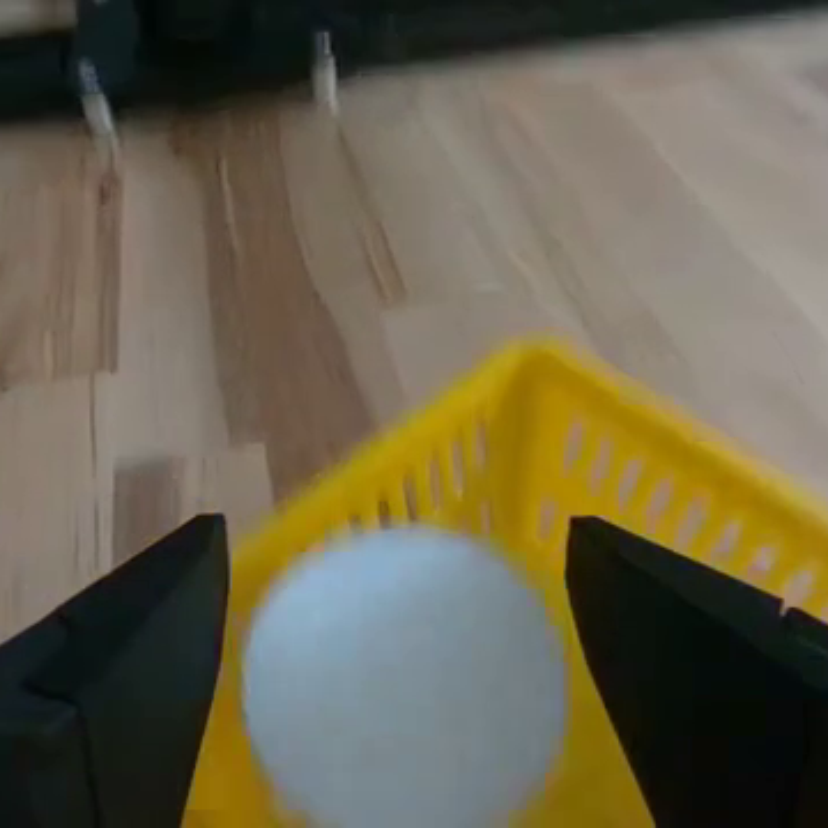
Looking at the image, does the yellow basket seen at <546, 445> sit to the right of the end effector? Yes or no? yes
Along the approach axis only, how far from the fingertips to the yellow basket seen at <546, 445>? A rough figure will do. approximately 2 in
